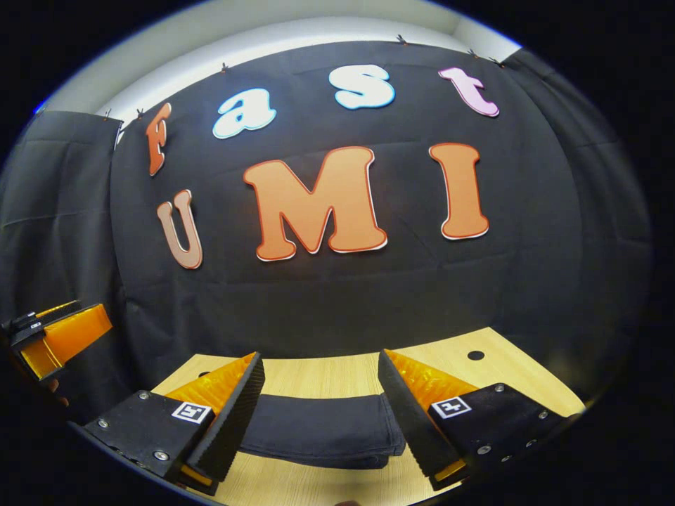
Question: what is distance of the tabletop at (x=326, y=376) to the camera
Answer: 554 millimeters

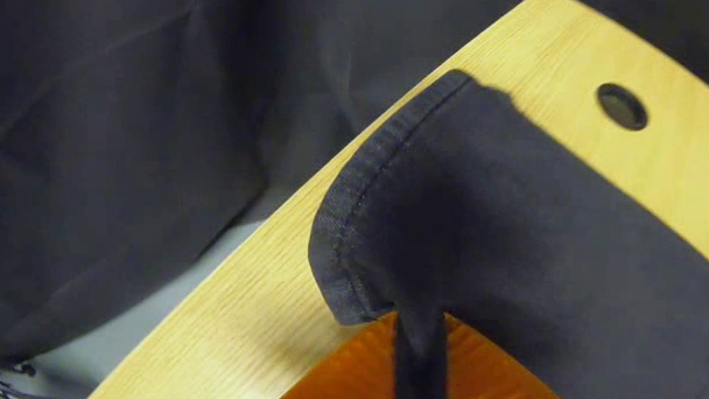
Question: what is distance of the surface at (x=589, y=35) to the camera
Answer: 283 millimeters

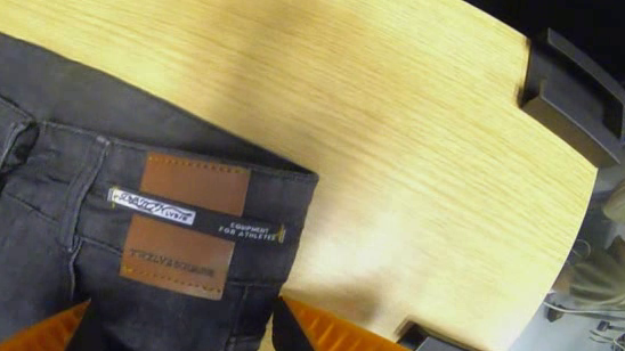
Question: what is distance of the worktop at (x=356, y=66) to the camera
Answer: 178 millimeters

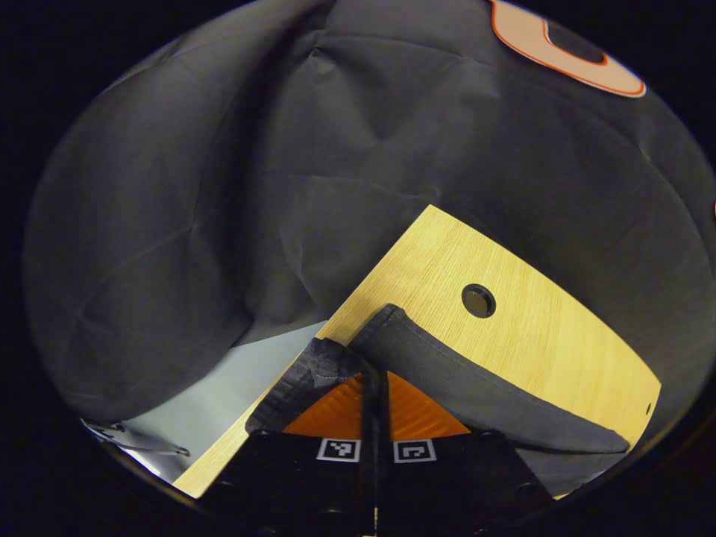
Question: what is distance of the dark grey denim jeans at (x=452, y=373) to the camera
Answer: 213 millimeters

